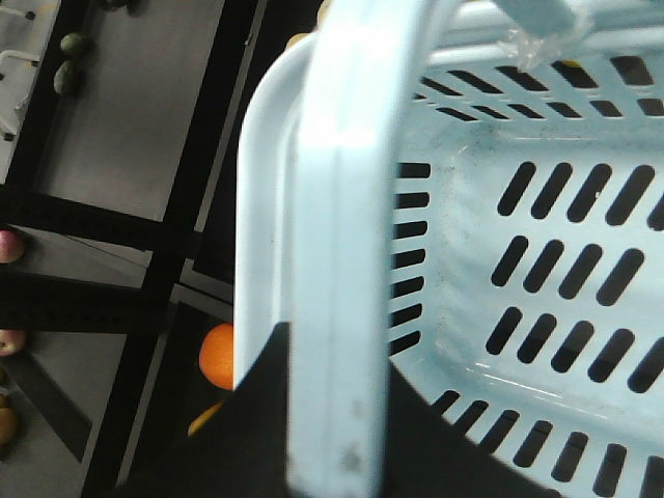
**Question:** Distance of point [510, 381] relative to point [550, 291]? Answer in centimetres. Tell me briefly.
**Answer:** Straight-line distance, point [550, 291] to point [510, 381]: 5.8 centimeters.

**Question:** Next: point [510, 381] or point [597, 20], which is closer to the camera? Answer in a sentence.
**Answer:** For point [510, 381] versus point [597, 20], closer to the camera is point [597, 20].

**Question:** Is point [100, 193] more than 200 centimeters from where the picture was taken? (yes/no)
**Answer:** no

**Question:** Can you measure point [405, 165] to point [436, 140]? Answer in centimetres. Answer in a sentence.
**Answer:** The distance separating point [405, 165] and point [436, 140] is roughly 2.1 centimeters.

**Question:** whats closer to the camera point [436, 140] or point [51, 478]
Answer in a sentence.
**Answer:** Comparing point [436, 140] with point [51, 478], the nearer to the camera is point [436, 140].

**Question:** I want to know how far point [405, 165] is from the camera. Answer in centimetres. Answer in a sentence.
**Answer:** In this image, the depth of point [405, 165] is roughly 28.3 centimeters.

**Question:** For this image, determine the depth of point [550, 291]. Answer in centimetres. Answer in a sentence.
**Answer:** Measured from the camera, point [550, 291] is 27.5 centimeters away.

